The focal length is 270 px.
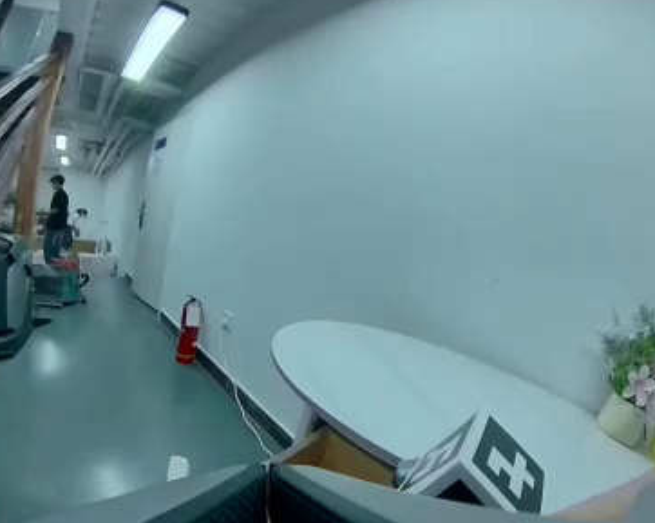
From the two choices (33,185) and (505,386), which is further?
(33,185)

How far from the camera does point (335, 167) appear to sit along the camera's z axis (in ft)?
3.922

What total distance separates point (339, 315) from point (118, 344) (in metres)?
1.724

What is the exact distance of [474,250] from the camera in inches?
31.73

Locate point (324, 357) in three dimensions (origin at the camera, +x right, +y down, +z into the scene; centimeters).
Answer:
(-0.1, 14.7, 41.2)

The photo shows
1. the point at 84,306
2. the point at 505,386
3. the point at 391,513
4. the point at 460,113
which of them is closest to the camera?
the point at 391,513

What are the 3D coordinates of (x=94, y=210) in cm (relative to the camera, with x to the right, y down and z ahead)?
(-377.6, -107.5, 367.5)

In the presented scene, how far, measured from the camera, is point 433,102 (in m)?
0.953

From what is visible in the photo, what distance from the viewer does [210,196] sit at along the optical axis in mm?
1897

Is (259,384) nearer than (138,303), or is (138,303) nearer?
(259,384)

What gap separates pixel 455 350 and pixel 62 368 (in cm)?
200.6

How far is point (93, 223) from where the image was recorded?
12.108 ft

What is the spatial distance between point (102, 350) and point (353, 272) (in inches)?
70.68

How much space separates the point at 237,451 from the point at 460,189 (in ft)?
4.454

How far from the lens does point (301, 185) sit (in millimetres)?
1315

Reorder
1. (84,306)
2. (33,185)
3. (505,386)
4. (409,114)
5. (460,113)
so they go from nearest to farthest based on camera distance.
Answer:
(505,386) → (460,113) → (409,114) → (33,185) → (84,306)

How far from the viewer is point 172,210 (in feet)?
7.731

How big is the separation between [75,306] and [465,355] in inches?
124.33

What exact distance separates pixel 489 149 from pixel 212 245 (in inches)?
62.87

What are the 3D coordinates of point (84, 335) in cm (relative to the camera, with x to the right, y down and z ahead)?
(-185.7, 48.8, 154.3)

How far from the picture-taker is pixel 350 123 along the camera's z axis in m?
1.177

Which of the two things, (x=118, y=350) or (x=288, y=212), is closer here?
(x=288, y=212)

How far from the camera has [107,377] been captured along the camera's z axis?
118.0 centimetres
